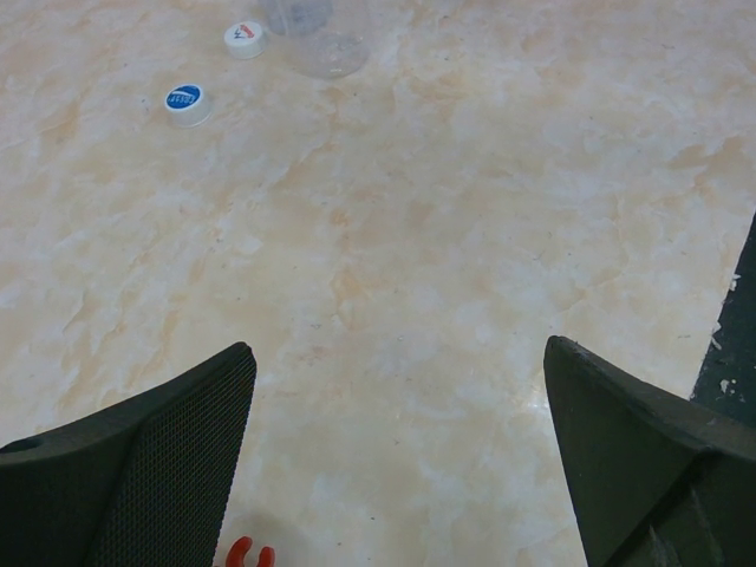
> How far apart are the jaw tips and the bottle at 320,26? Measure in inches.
Around 13.8in.
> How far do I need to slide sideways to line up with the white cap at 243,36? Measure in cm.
Left 12.2cm.
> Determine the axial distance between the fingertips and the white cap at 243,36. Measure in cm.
Around 31.9cm.
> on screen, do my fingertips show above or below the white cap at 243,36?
Below.
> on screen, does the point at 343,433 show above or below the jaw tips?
Below.
